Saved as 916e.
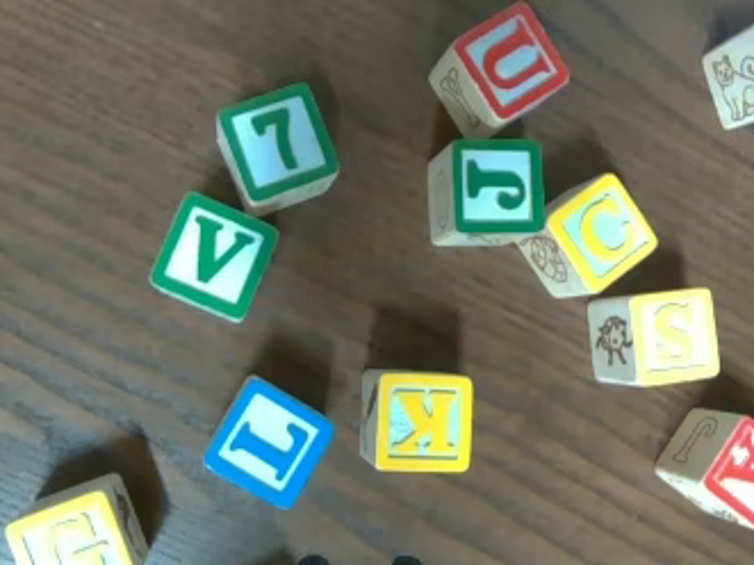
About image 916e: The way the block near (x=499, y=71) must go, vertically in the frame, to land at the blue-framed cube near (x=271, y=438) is down.
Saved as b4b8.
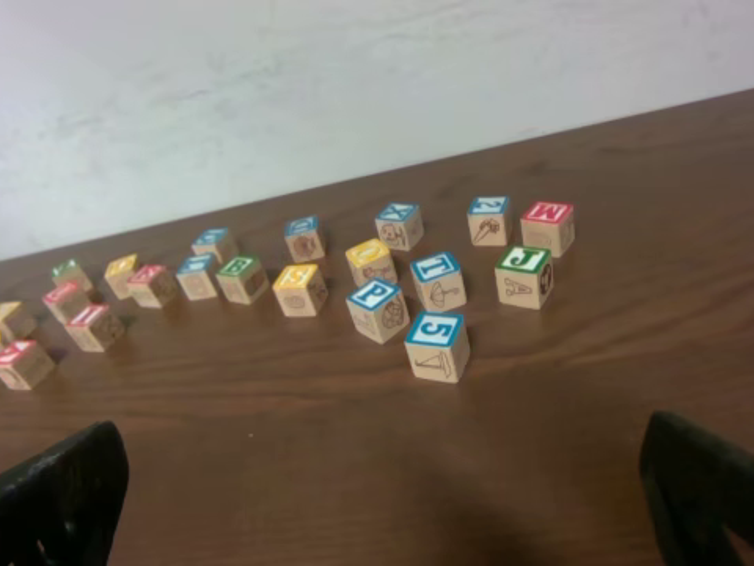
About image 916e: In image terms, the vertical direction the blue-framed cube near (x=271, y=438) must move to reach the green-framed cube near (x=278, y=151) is up.
